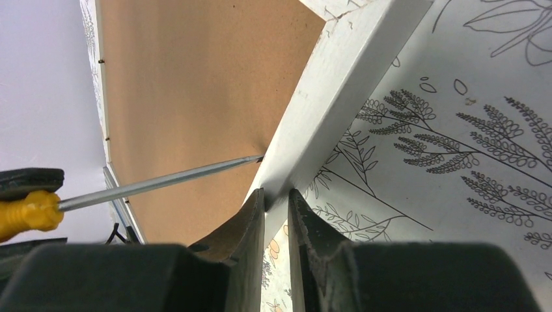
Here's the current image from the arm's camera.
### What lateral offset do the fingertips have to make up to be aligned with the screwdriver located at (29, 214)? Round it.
left: 9 cm

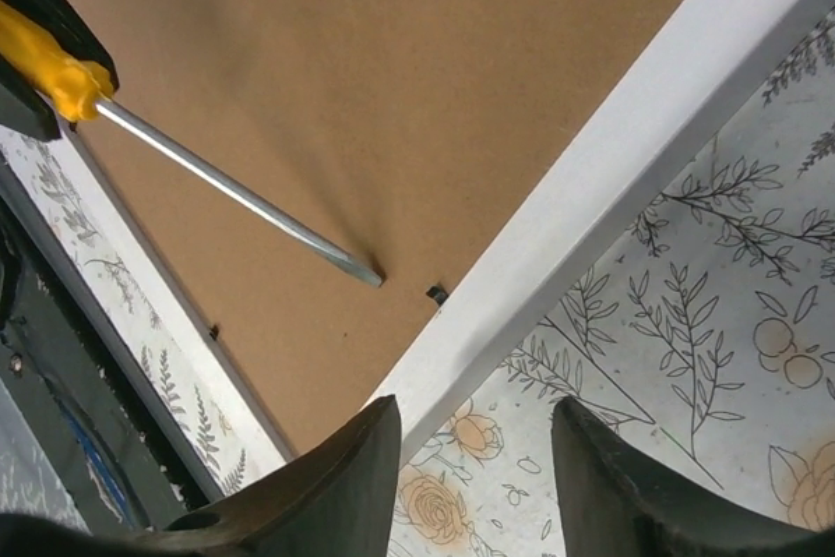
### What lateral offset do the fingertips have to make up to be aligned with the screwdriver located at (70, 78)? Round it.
left: 11 cm

